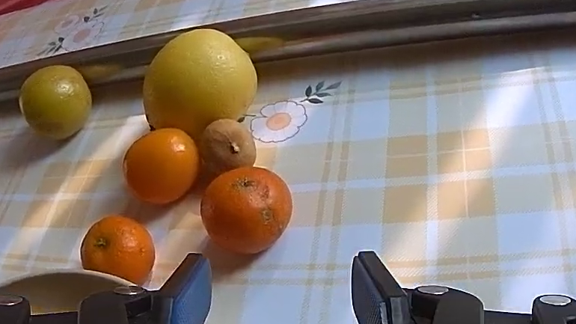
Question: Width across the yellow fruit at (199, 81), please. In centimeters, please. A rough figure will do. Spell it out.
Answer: six centimetres

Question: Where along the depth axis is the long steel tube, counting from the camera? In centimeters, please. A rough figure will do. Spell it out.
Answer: twenty-six centimetres

